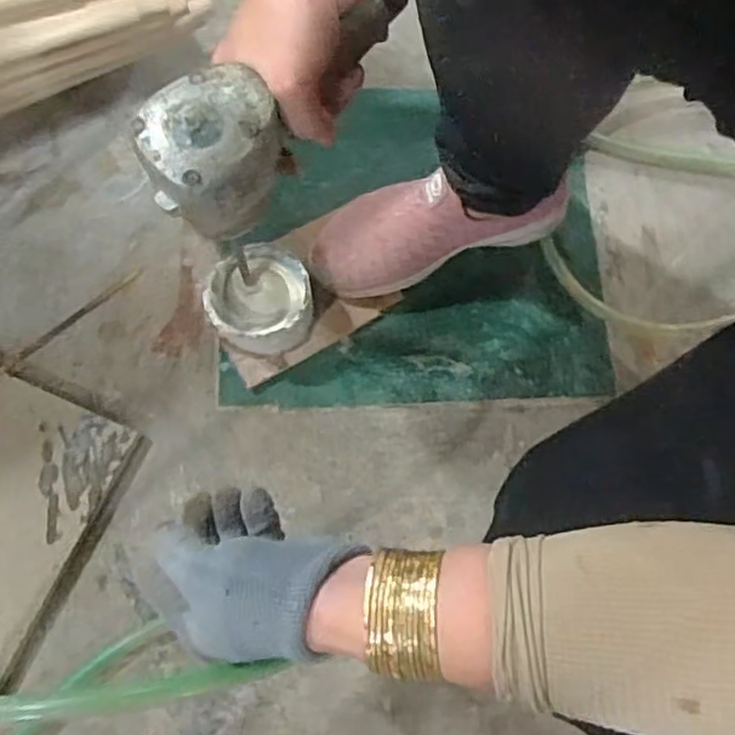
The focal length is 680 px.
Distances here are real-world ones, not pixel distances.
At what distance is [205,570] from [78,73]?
38.8 cm

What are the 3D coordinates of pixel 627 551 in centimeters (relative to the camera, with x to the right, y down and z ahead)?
(10.5, 7.3, 27.2)

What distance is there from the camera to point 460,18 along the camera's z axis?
385mm

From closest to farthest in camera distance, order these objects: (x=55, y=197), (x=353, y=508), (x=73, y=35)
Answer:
(x=73, y=35)
(x=353, y=508)
(x=55, y=197)

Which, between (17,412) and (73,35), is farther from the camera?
(17,412)

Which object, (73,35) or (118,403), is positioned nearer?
(73,35)

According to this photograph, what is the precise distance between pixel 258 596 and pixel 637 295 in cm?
45.5

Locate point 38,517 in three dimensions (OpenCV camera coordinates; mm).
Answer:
(-263, 119, 569)

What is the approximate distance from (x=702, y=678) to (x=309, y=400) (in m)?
0.399

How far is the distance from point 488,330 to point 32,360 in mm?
397

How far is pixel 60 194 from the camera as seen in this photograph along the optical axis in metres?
0.640

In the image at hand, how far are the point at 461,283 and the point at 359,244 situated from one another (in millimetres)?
103

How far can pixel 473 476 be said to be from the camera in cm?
58.1

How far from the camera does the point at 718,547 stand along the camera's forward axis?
26.8cm

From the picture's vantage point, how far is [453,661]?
0.934 ft

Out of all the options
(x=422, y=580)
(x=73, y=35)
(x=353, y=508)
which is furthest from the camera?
(x=353, y=508)

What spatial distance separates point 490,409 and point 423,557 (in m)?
0.296

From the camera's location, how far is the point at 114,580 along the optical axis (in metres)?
0.567

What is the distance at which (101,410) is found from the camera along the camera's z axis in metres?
0.594

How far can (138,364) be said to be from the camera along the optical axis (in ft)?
1.981

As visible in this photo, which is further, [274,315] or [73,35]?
[274,315]

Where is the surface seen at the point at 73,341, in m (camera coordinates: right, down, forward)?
(-0.256, -0.024, 0.607)

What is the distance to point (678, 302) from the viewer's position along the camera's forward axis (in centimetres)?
61.4
